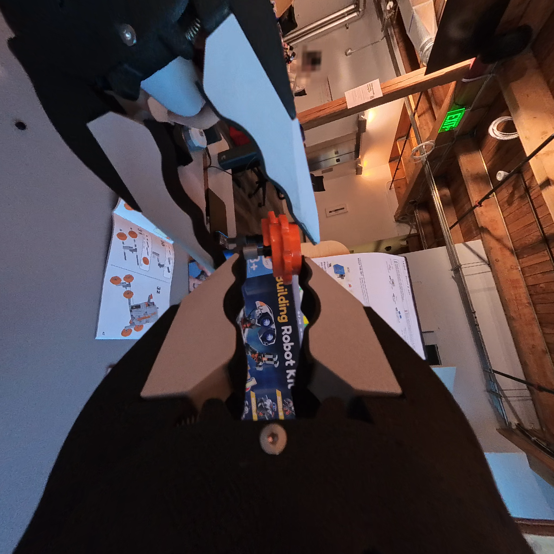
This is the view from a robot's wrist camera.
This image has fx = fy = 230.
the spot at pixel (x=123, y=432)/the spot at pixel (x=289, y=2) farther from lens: spot at pixel (x=289, y=2)
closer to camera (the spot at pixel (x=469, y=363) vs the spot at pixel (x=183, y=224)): spot at pixel (x=183, y=224)
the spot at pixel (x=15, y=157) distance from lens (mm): 249
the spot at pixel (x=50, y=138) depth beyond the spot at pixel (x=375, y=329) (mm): 203
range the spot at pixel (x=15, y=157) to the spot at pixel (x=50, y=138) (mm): 56
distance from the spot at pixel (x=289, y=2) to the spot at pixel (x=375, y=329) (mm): 3814
